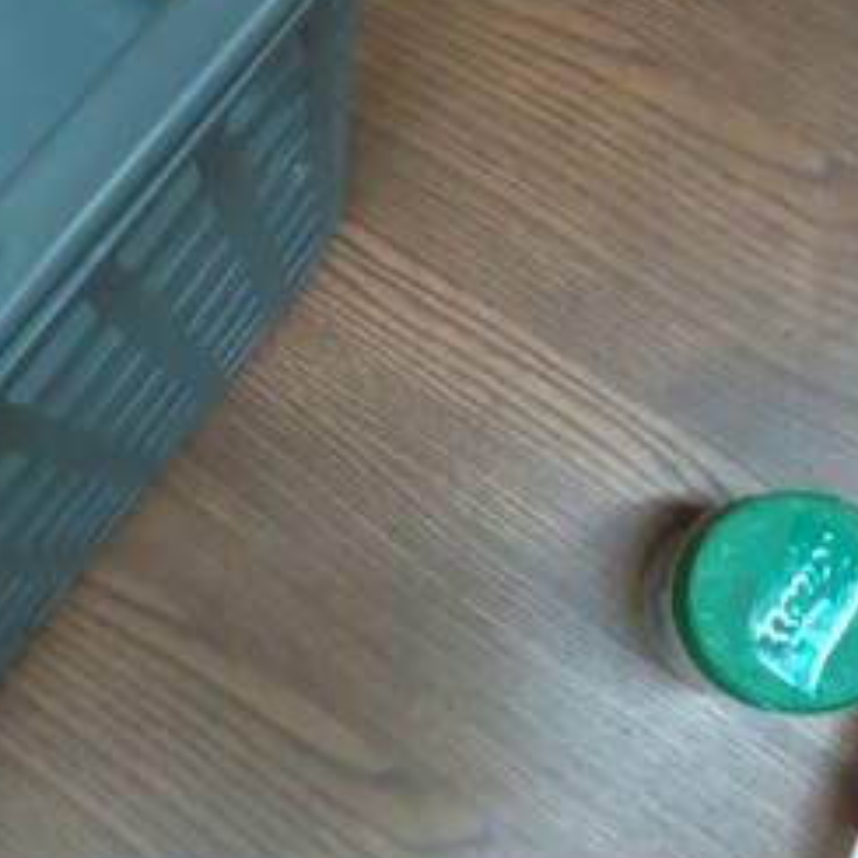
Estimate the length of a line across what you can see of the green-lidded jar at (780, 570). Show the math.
Real span ~ 6.3 cm
Opposite edges: (780, 495), (780, 709)
Span in pixels = 709 - 495 = 214 px
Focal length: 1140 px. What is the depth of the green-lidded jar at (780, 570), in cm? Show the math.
Depth = focal length * real span / span in pixels = 1140 * 6.3 / 214 = 33.6 cm
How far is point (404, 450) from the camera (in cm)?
43.7
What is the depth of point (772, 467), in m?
0.423
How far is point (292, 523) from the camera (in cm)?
43.6
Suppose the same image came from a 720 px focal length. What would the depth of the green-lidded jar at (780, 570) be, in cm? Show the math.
Depth = focal length * real span / span in pixels = 720 * 6.3 / 214 = 21.2 cm
